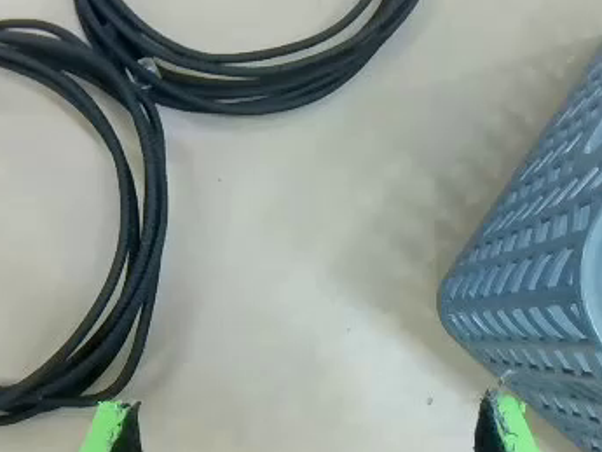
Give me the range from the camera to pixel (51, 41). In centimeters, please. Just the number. 22.8
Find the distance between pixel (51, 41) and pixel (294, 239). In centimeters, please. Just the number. 12.7
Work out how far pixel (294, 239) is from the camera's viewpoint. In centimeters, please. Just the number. 25.9
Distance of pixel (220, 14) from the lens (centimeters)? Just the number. 26.8
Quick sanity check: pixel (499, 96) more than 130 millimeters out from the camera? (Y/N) Y.
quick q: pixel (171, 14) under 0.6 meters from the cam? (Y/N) Y.
